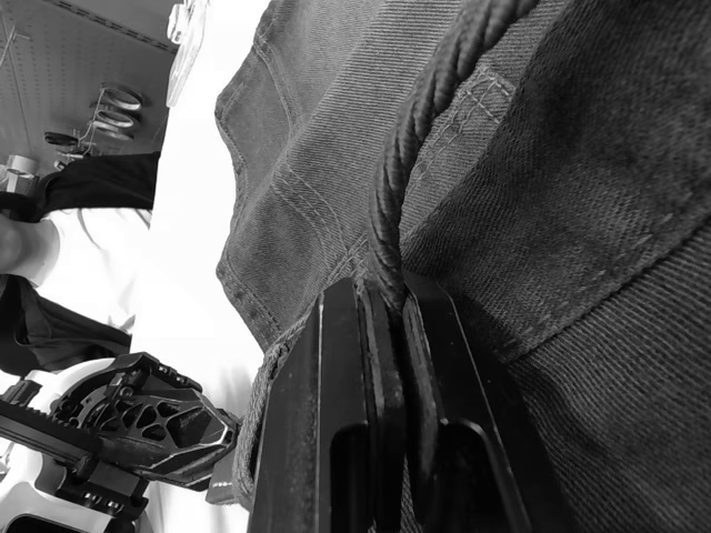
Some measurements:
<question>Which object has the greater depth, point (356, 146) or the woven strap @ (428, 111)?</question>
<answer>point (356, 146)</answer>
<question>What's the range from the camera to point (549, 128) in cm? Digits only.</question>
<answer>8.3</answer>
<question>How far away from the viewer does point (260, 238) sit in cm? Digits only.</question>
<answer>18.5</answer>
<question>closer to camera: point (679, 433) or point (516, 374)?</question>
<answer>point (679, 433)</answer>
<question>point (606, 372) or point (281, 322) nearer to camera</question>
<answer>point (606, 372)</answer>
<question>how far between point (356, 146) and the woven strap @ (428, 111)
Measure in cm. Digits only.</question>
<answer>7.7</answer>
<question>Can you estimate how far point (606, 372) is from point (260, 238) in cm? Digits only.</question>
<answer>14.2</answer>
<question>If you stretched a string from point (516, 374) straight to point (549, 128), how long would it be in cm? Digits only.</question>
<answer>4.9</answer>
